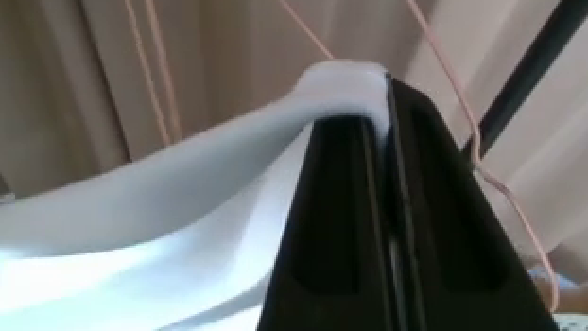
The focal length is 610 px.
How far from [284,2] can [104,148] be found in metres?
0.446

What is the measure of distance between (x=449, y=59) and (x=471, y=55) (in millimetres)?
46

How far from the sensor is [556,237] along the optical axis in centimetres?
109.1

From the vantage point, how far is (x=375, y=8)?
669 mm

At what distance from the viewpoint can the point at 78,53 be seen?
0.789m

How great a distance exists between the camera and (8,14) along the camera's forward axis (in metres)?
0.804

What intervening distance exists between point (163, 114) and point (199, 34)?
18.3 cm

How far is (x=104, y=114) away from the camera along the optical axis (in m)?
0.905

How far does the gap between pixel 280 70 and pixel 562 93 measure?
1.169 feet

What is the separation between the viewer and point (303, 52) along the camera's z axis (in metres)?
0.771

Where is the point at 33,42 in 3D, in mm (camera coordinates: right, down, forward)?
(-360, -171, 855)

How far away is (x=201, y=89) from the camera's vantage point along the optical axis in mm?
900

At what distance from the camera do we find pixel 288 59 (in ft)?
2.567

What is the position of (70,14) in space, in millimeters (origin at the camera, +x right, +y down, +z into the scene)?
(-264, -181, 732)

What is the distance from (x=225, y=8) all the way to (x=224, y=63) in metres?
0.113

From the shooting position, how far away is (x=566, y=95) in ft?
2.400

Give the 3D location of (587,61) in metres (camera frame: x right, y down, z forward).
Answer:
(0.333, -0.118, 0.670)
